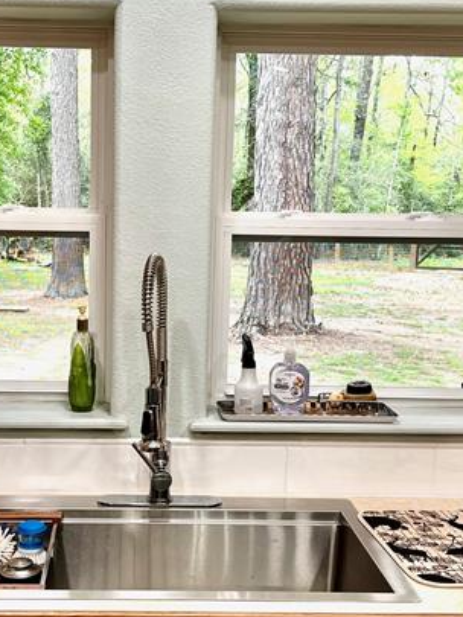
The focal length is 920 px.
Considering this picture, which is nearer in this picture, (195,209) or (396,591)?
(396,591)

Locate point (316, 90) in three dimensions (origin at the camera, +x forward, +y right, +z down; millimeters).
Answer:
(2245, 198, -518)

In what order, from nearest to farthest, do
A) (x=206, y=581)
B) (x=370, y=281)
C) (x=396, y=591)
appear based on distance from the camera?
(x=396, y=591) < (x=206, y=581) < (x=370, y=281)

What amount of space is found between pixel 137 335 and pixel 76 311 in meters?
0.26

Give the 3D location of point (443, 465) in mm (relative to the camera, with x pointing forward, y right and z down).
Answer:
(2143, 485, 361)

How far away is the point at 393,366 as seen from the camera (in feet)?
7.70

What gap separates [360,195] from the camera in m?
2.27

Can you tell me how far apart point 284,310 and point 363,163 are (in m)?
0.40

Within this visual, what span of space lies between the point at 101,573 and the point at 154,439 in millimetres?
312

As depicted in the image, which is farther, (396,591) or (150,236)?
(150,236)

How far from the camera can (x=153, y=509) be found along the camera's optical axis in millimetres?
1945

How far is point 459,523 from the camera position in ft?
6.39

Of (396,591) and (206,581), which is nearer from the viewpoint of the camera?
(396,591)

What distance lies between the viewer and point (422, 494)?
84.1 inches

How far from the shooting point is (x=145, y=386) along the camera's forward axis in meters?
2.06

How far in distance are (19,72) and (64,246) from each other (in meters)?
0.42

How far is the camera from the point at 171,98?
2.01m

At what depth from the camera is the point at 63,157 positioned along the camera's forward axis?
7.21 feet

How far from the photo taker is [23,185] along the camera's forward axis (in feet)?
7.18

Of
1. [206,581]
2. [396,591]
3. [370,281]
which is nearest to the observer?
[396,591]

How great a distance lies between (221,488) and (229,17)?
1061 mm

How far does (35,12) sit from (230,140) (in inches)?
21.2

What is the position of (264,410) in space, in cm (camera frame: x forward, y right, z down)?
(217, 8, 24)
